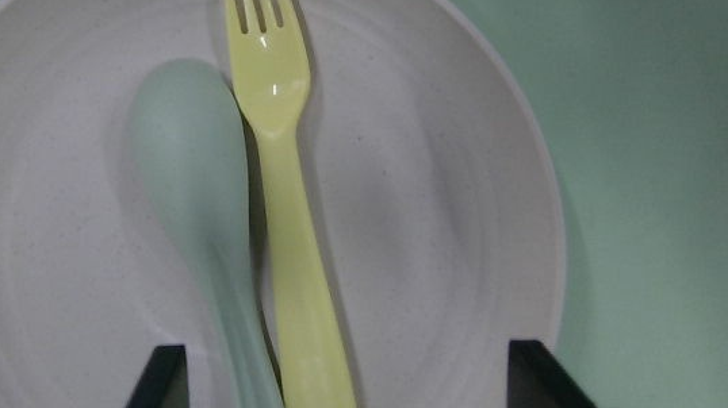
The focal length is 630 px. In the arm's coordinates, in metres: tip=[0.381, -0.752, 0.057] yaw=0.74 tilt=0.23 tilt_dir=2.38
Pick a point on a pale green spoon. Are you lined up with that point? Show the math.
Pale green spoon: at (184, 116)
Spot straight below the gripper: (339, 336)
Gap right in the picture: about -0.050 m
Gap up in the picture: about 0.073 m
Picture right, in the arm's axes = (cos(yaw), sin(yaw)) = (cos(0.74), sin(0.74)) = (0.738, 0.674)
Picture up, in the arm's axes = (-sin(yaw), cos(yaw)) = (-0.674, 0.738)
Move = gap right * picture right + gap up * picture up = -0.050 * (0.738, 0.674) + 0.073 * (-0.674, 0.738) = (-0.086, 0.020) m
Goal = tip + move = (0.381, -0.752) + (-0.086, 0.020) = (0.295, -0.732) m
Length of the move = sqrt((-0.086)^2 + 0.020^2) = 0.088 m
Lined up (within 0.02 m)? 0.088 >= 0.02, so no
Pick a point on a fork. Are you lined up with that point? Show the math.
Fork: at (263, 26)
Spot straight below the gripper: (339, 336)
Gap right in the picture: about -0.022 m
Gap up in the picture: about 0.102 m
Picture right, in the arm's axes = (cos(yaw), sin(yaw)) = (cos(0.74), sin(0.74)) = (0.738, 0.674)
Picture up, in the arm's axes = (-sin(yaw), cos(yaw)) = (-0.674, 0.738)
Move = gap right * picture right + gap up * picture up = -0.022 * (0.738, 0.674) + 0.102 * (-0.674, 0.738) = (-0.085, 0.060) m
Goal = tip + move = (0.381, -0.752) + (-0.085, 0.060) = (0.296, -0.692) m
Length of the move = sqrt((-0.085)^2 + 0.060^2) = 0.104 m
Lined up (within 0.02 m)? 0.104 >= 0.02, so no
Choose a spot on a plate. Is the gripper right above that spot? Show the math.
Plate: at (34, 278)
Spot straight below the gripper: (339, 336)
Gap right in the picture: about -0.101 m
Gap up in the picture: about 0.019 m
Picture right, in the arm's axes = (cos(yaw), sin(yaw)) = (cos(0.74), sin(0.74)) = (0.738, 0.674)
Picture up, in the arm's axes = (-sin(yaw), cos(yaw)) = (-0.674, 0.738)
Move = gap right * picture right + gap up * picture up = -0.101 * (0.738, 0.674) + 0.019 * (-0.674, 0.738) = (-0.087, -0.054) m
Goal = tip + move = (0.381, -0.752) + (-0.087, -0.054) = (0.294, -0.806) m
Length of the move = sqrt((-0.087)^2 + (-0.054)^2) = 0.102 m
Lined up (within 0.02 m)? 0.102 >= 0.02, so no
